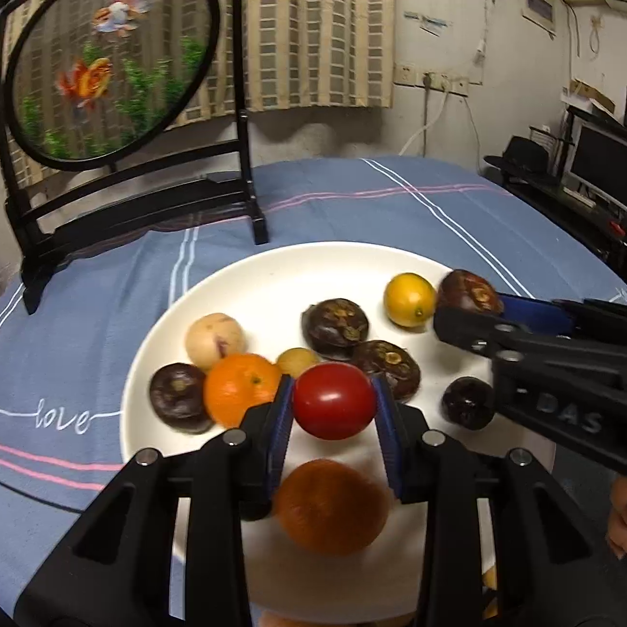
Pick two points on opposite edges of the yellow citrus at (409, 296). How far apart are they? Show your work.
True size ≈ 4.0 cm
Edge pixels: (404, 330), (414, 273)
Size in the image = √((414 − 404)² + (330 − 273)²) = 58 px
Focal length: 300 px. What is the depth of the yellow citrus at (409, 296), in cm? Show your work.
Depth = focal length × true size ÷ size in the image = 300 × 4.0 ÷ 58 = 20.7 cm
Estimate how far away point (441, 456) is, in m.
0.07
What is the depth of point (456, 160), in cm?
105.5
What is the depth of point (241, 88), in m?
0.26
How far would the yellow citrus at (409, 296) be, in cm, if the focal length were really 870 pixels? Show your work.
Depth = focal length × true size ÷ size in the image = 870 × 4.0 ÷ 58 = 60.0 cm
